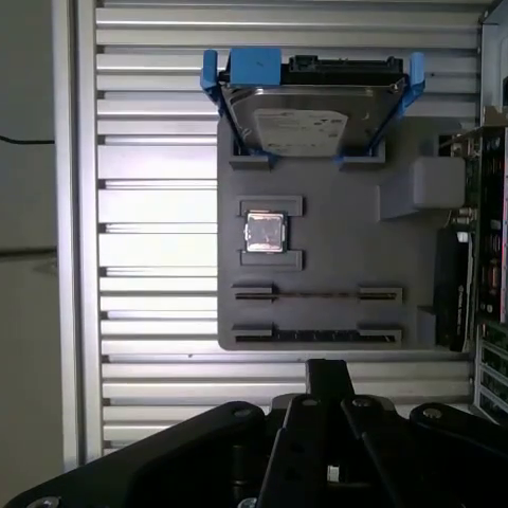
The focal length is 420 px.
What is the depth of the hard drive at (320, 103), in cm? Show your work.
True span ≈ 11.2 cm
Edge pixels: (212, 100), (408, 106)
Span in pixels = √((408 − 212)² + (106 − 100)²) = 196 px
Distance = focal length × true span ÷ span in pixels = 420 × 11.2 ÷ 196 = 24.0 cm
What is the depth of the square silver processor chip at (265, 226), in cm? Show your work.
True span ≈ 3.4 cm
Edge pixels: (265, 212), (265, 252)
Span in pixels = 252 − 212 = 40 px
Distance = focal length × true span ÷ span in pixels = 420 × 3.4 ÷ 40 = 35.7 cm
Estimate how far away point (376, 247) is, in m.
0.370
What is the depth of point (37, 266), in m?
1.165
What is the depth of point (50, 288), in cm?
116.8
